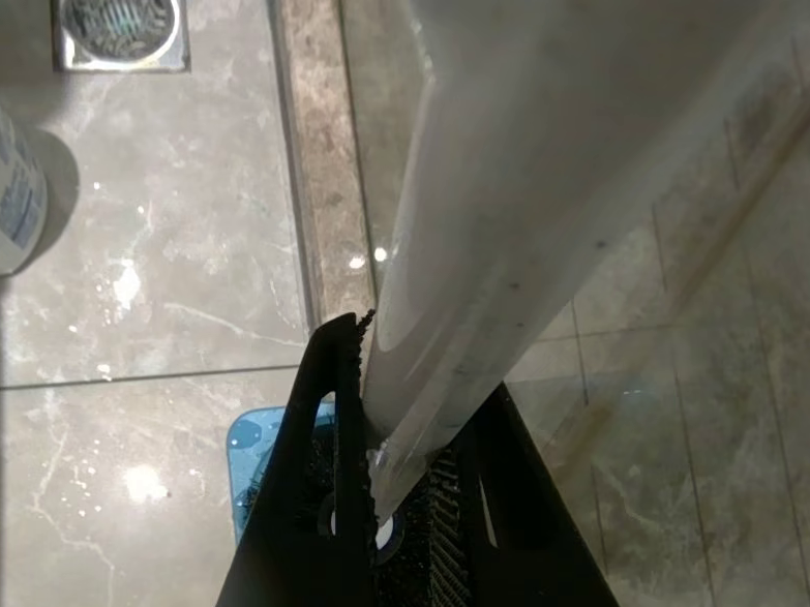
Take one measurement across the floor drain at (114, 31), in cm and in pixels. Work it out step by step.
Actual size ~ 7.9 cm
Endpoints: (69, 31), (173, 31)
Apparent size = 173 - 69 = 104 px
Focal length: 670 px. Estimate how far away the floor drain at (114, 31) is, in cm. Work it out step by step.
Depth = focal length * actual size / apparent size = 670 * 7.9 / 104 = 50.9 cm
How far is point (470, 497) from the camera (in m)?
0.088
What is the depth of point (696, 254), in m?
0.554
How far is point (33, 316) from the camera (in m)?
0.477
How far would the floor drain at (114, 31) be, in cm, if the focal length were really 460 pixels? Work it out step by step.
Depth = focal length * actual size / apparent size = 460 * 7.9 / 104 = 34.9 cm
